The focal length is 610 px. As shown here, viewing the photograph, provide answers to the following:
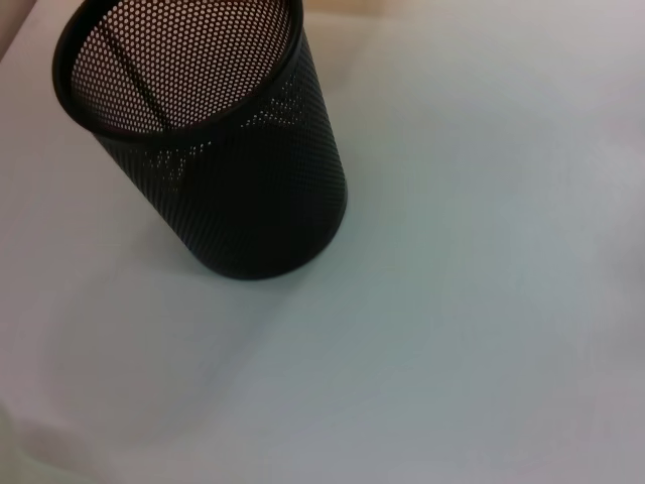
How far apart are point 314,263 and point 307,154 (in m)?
0.061

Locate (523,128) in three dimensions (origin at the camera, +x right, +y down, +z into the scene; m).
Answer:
(0.093, -0.052, 0.277)

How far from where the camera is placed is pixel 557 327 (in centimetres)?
23.4

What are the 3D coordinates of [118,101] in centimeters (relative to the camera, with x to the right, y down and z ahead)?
(-7.4, -5.4, 23.3)

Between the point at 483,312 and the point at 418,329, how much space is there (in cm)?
2.6

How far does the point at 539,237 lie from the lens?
0.252 metres

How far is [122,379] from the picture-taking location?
259mm

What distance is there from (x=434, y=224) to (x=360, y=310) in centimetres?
5.0

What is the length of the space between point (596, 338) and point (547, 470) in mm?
52

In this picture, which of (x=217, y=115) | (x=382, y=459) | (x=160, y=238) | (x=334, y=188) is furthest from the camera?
(x=160, y=238)

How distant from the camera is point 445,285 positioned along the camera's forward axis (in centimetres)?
25.0

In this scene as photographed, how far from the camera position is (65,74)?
0.663ft

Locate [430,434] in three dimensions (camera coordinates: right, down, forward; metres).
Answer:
(0.042, 0.069, 0.225)

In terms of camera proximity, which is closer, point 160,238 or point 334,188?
point 334,188

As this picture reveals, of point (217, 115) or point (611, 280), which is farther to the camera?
point (611, 280)

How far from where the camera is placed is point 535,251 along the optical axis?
0.818 feet

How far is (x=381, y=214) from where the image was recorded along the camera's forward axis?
271 mm

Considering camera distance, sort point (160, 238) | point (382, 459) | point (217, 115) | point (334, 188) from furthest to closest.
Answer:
point (160, 238), point (334, 188), point (382, 459), point (217, 115)

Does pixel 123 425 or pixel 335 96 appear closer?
pixel 123 425

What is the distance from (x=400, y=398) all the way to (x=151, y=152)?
128mm

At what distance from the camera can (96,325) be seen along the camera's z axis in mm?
273

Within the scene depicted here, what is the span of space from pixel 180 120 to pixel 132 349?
101mm

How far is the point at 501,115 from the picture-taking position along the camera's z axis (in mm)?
282
